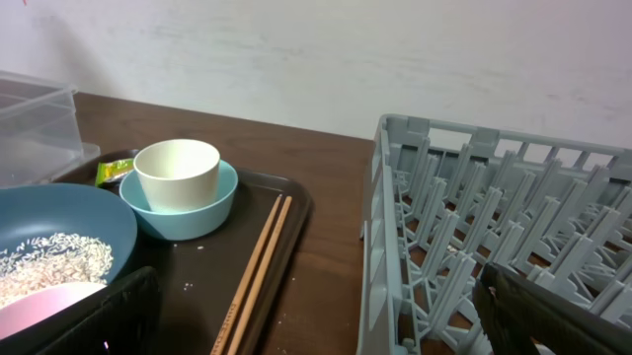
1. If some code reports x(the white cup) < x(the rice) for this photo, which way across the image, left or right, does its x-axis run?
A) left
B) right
A)
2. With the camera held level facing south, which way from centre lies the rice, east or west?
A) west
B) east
B)
